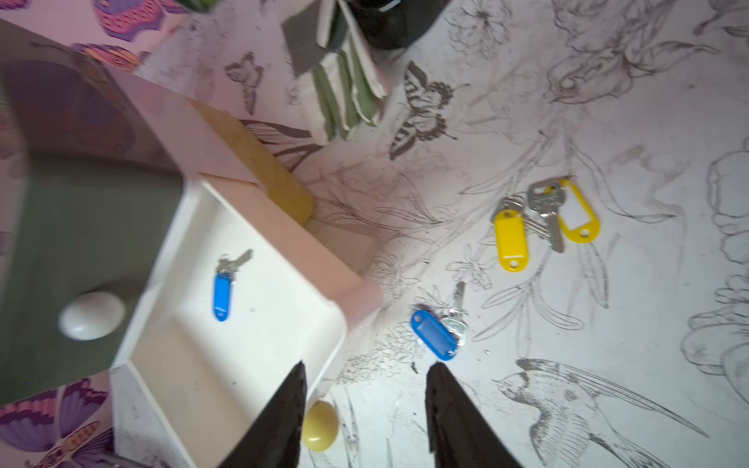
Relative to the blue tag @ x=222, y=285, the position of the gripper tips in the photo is lower.
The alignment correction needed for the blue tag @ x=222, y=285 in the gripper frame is 5.9 inches left and 3.0 inches down.
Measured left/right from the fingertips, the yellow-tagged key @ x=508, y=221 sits 4.5 inches right.
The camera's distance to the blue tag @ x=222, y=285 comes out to 10.4 inches.
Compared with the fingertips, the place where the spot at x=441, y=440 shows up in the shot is lower.
